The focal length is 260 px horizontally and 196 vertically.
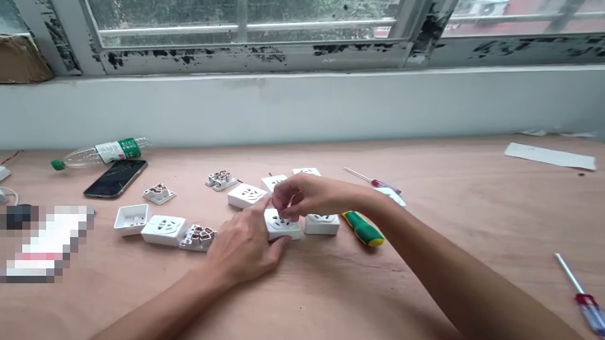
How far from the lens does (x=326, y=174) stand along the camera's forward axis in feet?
1.907

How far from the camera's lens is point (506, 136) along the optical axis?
0.859m

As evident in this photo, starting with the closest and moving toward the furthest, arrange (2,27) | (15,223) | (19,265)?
(19,265) < (15,223) < (2,27)

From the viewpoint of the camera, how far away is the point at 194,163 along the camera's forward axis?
57.1cm

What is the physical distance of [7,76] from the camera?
0.427 m

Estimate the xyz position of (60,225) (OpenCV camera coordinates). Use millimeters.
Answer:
(-371, 115, 313)

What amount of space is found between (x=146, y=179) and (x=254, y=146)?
1.029 feet

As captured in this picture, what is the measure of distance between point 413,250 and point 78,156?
647mm

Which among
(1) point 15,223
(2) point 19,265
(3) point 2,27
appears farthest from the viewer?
(3) point 2,27

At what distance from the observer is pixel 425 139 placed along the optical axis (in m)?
0.813

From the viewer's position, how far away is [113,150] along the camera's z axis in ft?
1.674

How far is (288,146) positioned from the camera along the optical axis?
2.329 ft

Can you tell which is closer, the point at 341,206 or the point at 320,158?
the point at 341,206

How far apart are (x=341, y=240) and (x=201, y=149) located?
1.498 feet

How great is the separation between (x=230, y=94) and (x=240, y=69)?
92 millimetres

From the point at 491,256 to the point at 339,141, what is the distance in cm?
45.2

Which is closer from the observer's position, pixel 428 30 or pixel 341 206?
pixel 341 206

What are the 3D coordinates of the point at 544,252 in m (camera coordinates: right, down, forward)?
(0.313, 0.150, 0.456)

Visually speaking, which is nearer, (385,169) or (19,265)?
(19,265)

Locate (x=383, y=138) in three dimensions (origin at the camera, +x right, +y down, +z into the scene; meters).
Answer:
(0.201, -0.111, 0.789)

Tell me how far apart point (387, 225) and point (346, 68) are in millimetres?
563

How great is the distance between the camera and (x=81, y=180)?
462 mm

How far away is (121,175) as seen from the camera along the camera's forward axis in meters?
0.486
